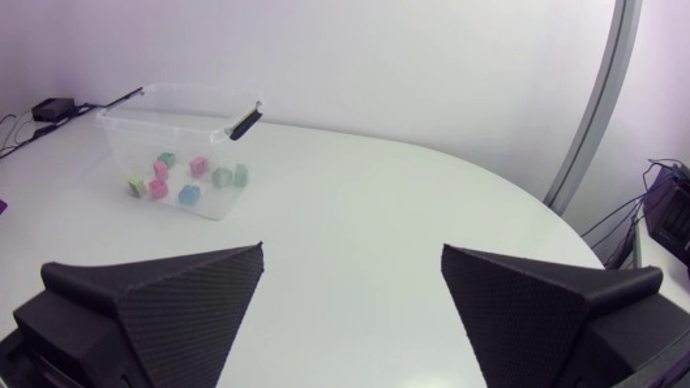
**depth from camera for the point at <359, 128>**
81.8 cm

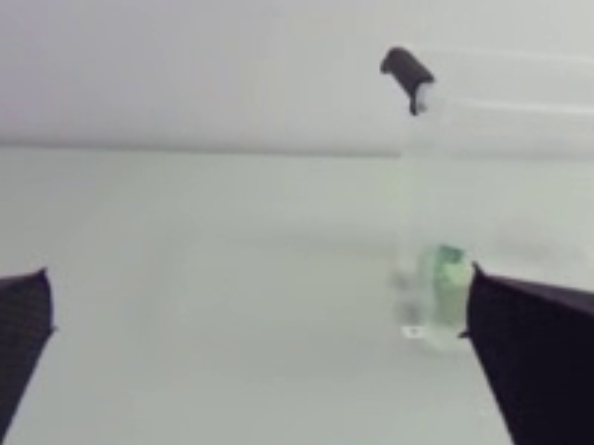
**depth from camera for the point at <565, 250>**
41.1 cm

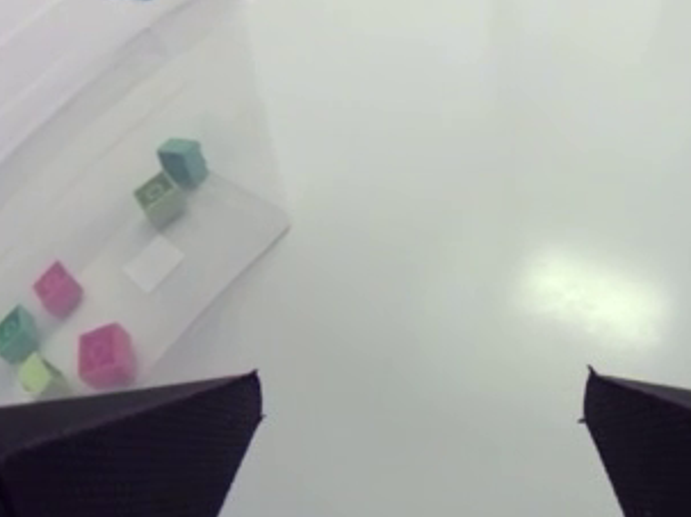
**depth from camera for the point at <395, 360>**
27.4 cm

